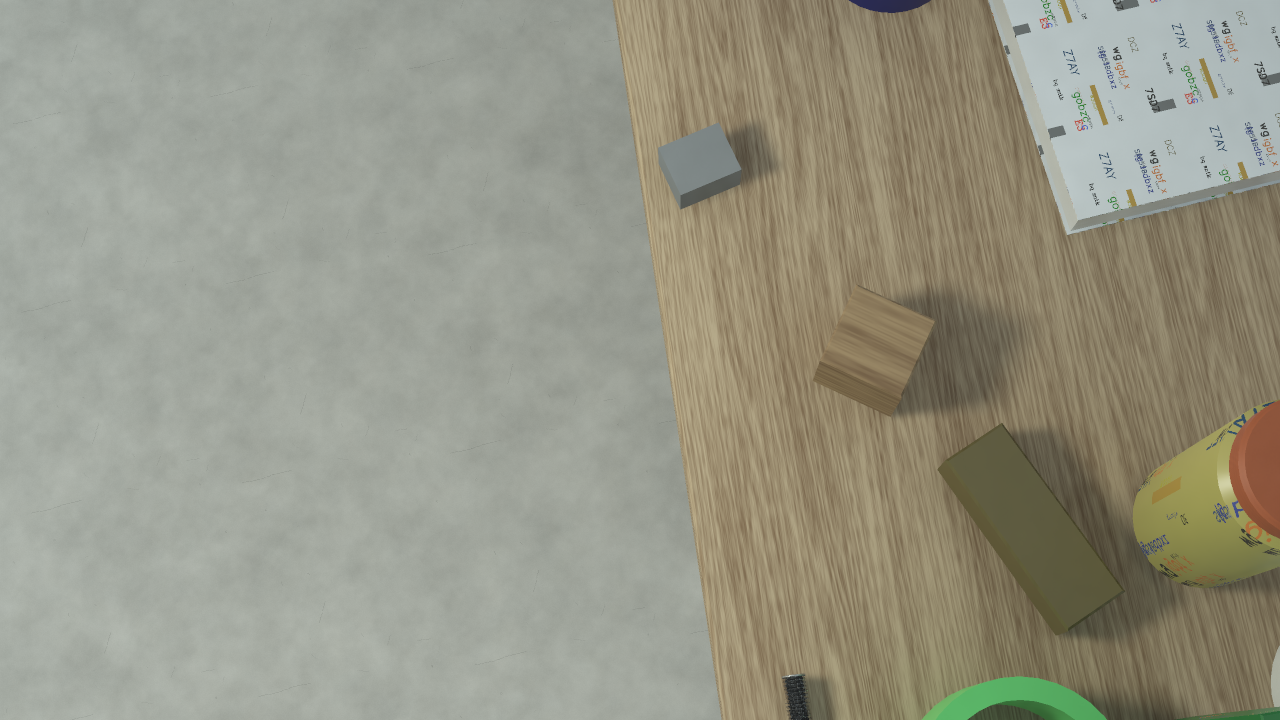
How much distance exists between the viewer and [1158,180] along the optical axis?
80.8 centimetres

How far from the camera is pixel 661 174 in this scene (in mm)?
838

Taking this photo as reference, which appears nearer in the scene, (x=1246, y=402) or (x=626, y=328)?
(x=1246, y=402)

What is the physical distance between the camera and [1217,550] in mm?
697

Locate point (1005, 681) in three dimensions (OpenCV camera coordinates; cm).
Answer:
(16.6, 14.6, 72.2)

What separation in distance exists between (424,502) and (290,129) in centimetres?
45.9

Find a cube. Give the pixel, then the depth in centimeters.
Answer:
(874, 350), 76.8 centimeters

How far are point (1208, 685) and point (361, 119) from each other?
4.169 ft

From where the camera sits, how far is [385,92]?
71.47 inches

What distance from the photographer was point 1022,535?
761 millimetres

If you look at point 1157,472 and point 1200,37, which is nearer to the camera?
point 1157,472

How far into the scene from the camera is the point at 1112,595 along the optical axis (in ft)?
2.472

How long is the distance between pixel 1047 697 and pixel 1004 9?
36.0 cm

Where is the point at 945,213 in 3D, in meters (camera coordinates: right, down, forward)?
(0.159, -0.076, 0.830)

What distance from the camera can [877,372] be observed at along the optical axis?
76.5 centimetres

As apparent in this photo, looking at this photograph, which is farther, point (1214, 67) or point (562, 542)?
point (562, 542)

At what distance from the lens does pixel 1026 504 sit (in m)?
0.765

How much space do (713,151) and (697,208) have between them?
1.28 inches
